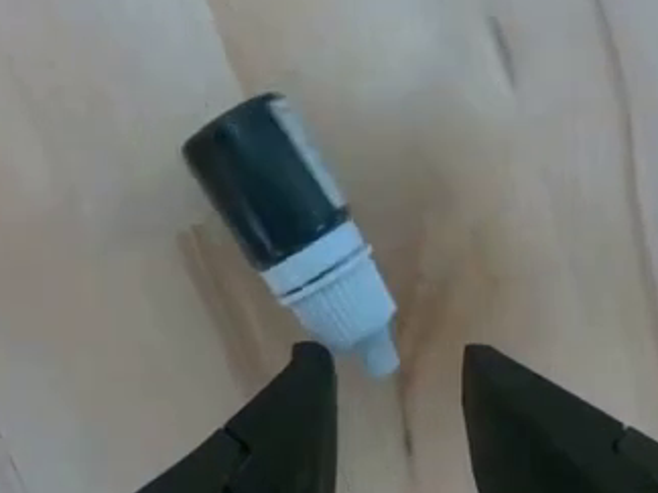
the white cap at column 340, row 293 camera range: 101 mm
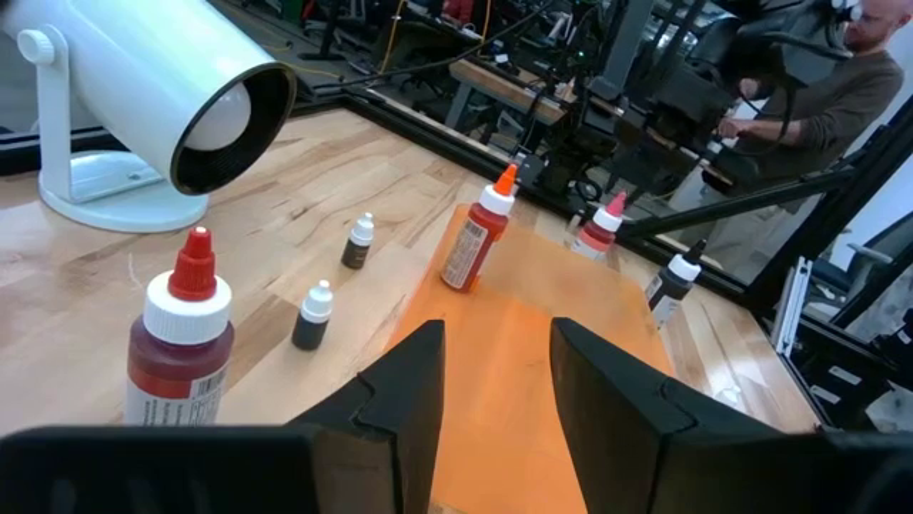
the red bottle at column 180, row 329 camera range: 160 mm
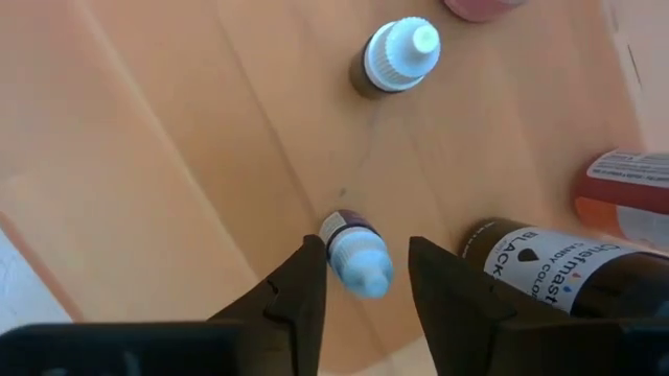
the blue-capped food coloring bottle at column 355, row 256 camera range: 90 mm
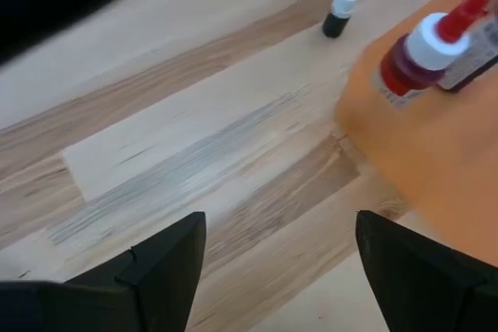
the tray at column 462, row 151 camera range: 259 mm
